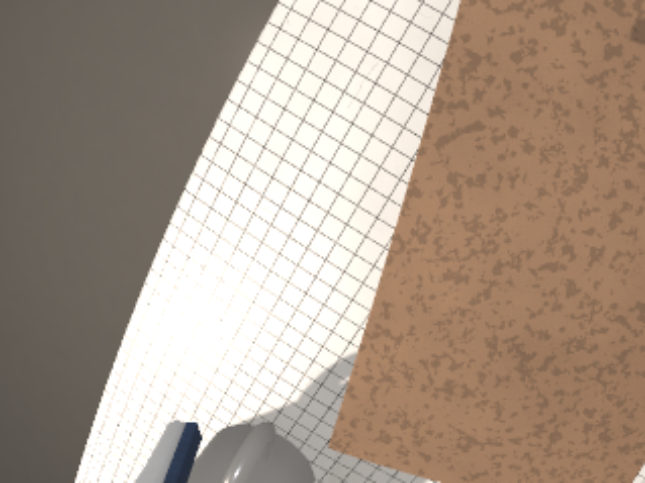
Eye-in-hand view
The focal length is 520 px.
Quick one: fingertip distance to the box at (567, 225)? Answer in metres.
The box at (567, 225) is 0.11 metres away.
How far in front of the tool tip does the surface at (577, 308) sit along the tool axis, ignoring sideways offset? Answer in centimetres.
The surface at (577, 308): 9 centimetres.
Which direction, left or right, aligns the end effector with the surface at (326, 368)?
Going by the photo, left.
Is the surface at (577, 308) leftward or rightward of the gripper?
Right, that's it.
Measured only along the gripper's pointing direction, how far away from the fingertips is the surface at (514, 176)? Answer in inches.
4 inches.
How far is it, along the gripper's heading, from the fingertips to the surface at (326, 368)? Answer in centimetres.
14 centimetres more.
